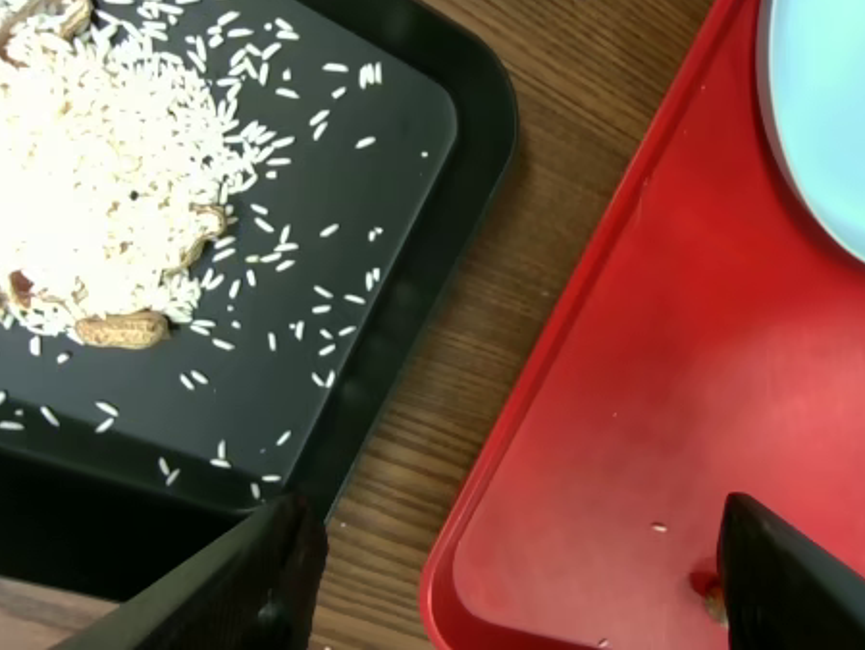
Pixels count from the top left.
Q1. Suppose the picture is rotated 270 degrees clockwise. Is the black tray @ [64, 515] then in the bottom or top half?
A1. Bottom

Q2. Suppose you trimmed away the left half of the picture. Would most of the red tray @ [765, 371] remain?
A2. Yes

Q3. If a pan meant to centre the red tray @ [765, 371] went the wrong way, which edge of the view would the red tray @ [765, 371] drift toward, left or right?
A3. Right

